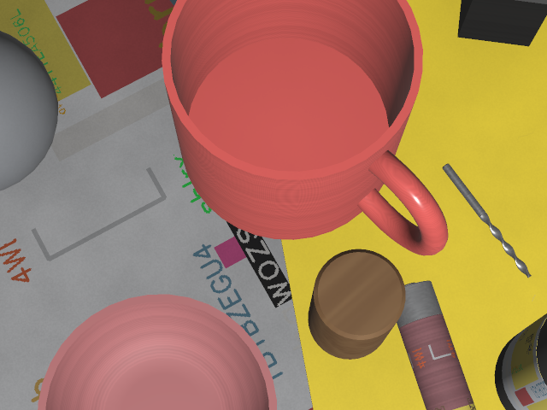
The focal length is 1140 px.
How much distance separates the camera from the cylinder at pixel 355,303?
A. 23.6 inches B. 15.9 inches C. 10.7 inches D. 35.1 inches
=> B
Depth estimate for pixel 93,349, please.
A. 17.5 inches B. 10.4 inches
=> A
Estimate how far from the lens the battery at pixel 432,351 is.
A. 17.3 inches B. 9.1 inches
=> A
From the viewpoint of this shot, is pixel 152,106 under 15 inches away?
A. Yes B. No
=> B
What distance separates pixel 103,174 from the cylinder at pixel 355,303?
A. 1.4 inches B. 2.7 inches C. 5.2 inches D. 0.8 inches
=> C
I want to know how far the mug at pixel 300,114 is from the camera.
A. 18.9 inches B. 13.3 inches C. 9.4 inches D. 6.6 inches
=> A
